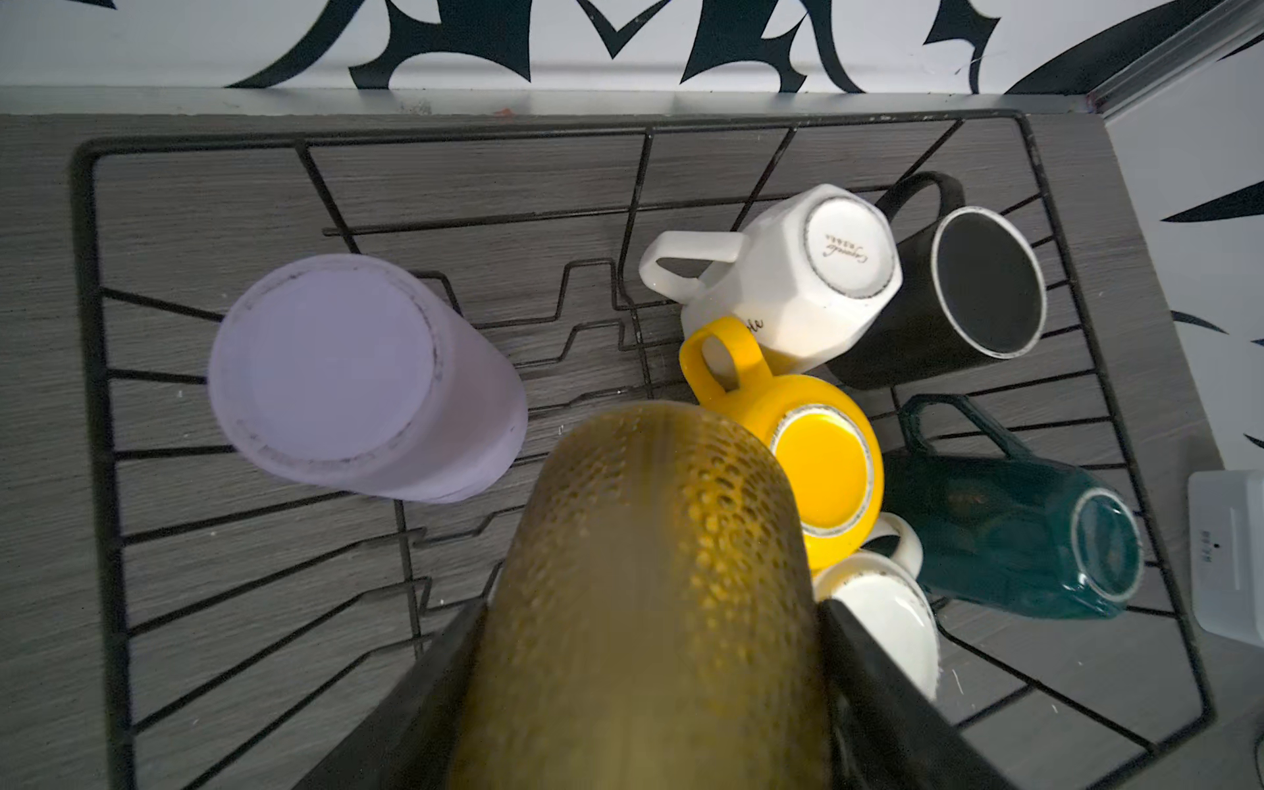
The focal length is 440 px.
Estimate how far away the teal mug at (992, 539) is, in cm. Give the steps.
Real span ≈ 8.3 cm
Edges: (957, 598), (1043, 459)
Apparent span = √((1043 − 957)² + (598 − 459)²) = 163 px
Depth = focal length × real span ÷ apparent span = 440 × 8.3 ÷ 163 = 22.4 cm
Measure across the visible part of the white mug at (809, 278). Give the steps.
Real span ≈ 11.6 cm
Edges: (682, 318), (896, 252)
Apparent span = √((896 − 682)² + (318 − 252)²) = 224 px
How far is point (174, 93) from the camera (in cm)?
27.8
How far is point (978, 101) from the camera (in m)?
0.472
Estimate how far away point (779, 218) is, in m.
0.198
